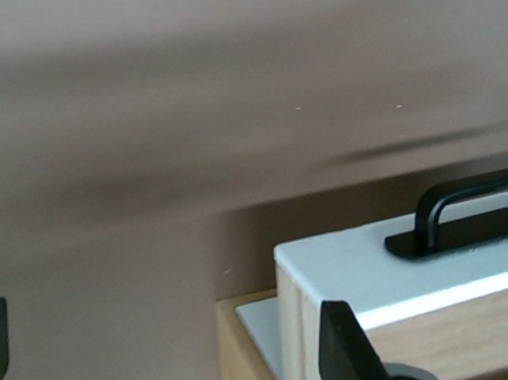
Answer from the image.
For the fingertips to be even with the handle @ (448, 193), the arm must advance 13.2 centimetres.
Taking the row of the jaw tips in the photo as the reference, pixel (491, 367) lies below it.
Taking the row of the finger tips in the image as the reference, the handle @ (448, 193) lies above it.
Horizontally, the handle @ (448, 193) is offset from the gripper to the right.
